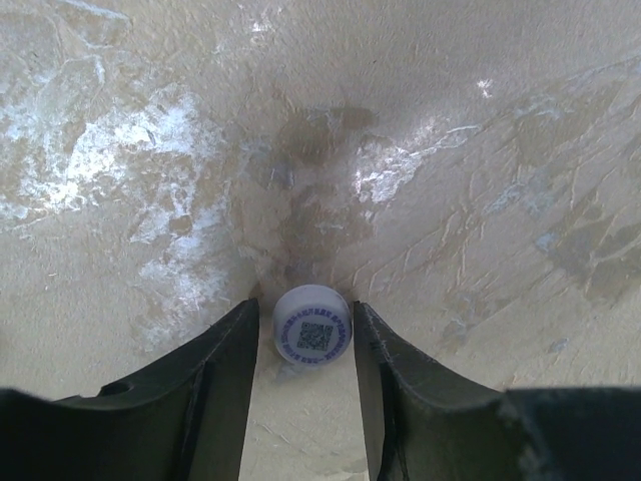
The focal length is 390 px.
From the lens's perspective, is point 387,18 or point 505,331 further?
point 505,331

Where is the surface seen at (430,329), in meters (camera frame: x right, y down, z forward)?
(0.043, 0.036, 0.163)

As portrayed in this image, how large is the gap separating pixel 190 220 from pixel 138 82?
1.82 inches

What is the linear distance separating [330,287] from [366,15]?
0.093 m

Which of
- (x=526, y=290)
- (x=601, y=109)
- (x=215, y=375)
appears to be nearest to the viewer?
(x=215, y=375)

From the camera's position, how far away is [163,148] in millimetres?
127

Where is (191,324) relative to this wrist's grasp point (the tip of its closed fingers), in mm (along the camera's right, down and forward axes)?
(-44, 7, 2)

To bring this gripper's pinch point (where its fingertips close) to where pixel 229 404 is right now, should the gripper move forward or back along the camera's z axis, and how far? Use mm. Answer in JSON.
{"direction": "back", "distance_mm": 50}

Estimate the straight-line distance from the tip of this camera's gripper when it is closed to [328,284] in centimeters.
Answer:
1.3

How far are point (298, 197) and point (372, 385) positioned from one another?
0.231 feet

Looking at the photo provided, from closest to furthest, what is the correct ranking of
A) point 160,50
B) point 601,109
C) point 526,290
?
point 160,50 < point 601,109 < point 526,290

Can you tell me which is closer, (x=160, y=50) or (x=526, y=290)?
(x=160, y=50)

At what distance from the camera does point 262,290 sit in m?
0.149

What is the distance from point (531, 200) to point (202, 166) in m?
0.121

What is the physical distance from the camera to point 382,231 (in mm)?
145

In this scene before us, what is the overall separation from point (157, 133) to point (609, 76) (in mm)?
154

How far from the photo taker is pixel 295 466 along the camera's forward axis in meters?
0.183

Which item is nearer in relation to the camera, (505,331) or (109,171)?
(109,171)

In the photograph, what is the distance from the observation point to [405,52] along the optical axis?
4.89 inches

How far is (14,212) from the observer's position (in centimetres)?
12.9

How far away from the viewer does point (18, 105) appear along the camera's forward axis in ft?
0.386

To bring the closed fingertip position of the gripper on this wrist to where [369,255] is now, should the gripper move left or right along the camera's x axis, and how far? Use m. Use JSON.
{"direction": "right", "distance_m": 0.024}

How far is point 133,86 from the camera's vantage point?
0.119 m

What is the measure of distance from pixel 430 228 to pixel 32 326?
15.3 centimetres

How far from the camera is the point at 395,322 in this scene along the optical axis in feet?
0.525

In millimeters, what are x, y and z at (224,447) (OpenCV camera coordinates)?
(-25, 49, 93)

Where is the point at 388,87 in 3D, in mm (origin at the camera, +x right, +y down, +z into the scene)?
(20, -51, 128)
